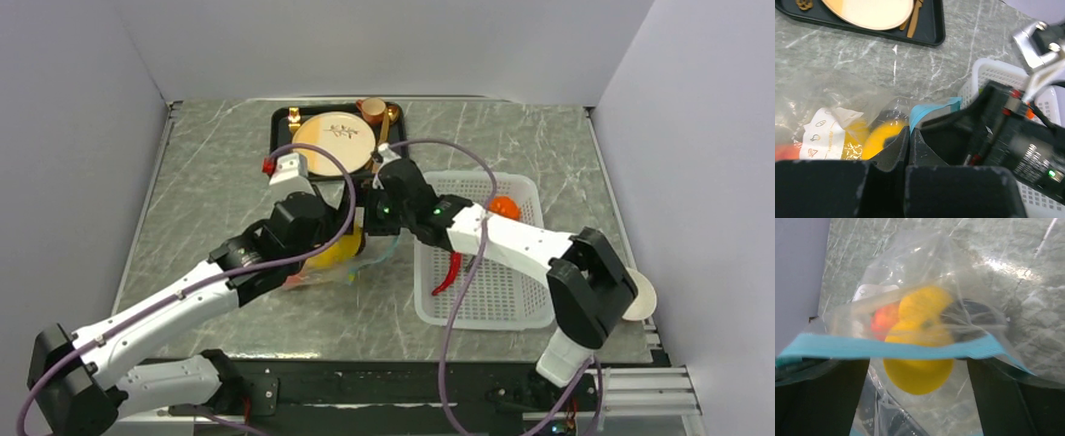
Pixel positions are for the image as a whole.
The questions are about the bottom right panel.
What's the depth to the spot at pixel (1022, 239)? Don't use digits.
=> Twenty-one centimetres
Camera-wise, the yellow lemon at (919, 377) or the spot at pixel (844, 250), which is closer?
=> The yellow lemon at (919, 377)
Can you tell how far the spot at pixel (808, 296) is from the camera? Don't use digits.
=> Fifty-five centimetres
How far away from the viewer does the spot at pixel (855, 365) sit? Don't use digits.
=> Twelve centimetres
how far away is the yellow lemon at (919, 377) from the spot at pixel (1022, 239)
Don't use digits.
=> Twenty centimetres
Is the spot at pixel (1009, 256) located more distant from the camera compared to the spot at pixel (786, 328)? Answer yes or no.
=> No
